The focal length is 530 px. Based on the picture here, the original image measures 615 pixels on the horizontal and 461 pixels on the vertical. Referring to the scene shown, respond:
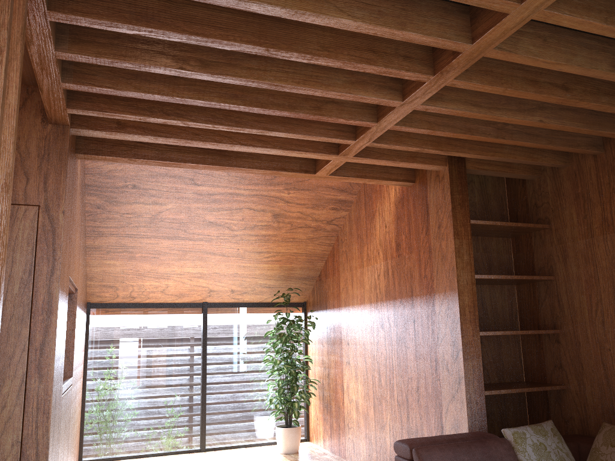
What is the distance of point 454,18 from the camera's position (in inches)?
84.0

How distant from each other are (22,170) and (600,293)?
350cm

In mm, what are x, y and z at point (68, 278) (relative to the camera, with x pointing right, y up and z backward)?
(-1476, -270, -3175)

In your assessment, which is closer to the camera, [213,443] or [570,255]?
[570,255]

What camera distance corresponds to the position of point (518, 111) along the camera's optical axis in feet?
9.56

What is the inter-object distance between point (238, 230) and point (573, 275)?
2920 millimetres

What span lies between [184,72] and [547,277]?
2.86 metres

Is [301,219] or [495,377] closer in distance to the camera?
[495,377]

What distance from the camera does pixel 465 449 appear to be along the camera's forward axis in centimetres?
294

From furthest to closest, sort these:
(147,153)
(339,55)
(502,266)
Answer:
(502,266), (147,153), (339,55)

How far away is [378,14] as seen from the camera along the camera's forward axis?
2003 mm

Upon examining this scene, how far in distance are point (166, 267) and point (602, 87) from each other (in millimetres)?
4050

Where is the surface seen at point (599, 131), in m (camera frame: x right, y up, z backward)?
(1.66, 0.60, -3.12)

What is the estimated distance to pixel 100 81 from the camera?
242 centimetres

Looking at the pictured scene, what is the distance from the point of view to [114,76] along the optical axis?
2451mm

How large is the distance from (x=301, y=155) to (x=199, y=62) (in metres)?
1.17

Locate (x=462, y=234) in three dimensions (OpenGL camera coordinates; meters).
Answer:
(0.99, -0.01, -3.61)

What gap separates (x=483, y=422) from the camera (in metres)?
3.40

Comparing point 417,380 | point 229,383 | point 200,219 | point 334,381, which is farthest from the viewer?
point 229,383

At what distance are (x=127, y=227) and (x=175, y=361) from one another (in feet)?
5.55

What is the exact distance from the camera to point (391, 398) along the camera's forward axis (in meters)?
4.28

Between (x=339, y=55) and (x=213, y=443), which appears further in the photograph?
(x=213, y=443)

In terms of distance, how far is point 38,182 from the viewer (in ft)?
8.95
